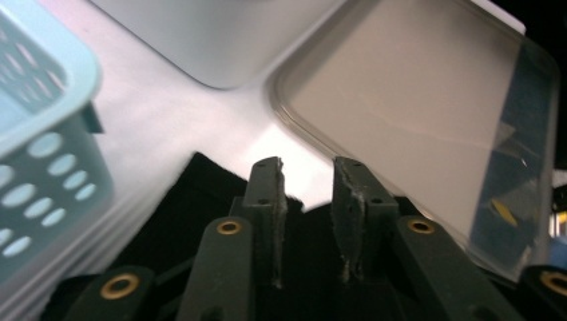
closer one (pixel (377, 23), the black cloth located at (201, 191)): The black cloth located at (201, 191).
pixel (530, 179) distance from lens: 24.4 cm.
camera depth of pixel (445, 199): 21.2 cm.
pixel (122, 149) depth from viewpoint: 16.3 cm.
depth excess of pixel (320, 238) over pixel (20, 296): 4.7 cm.
pixel (443, 51) distance to camera: 29.5 cm.
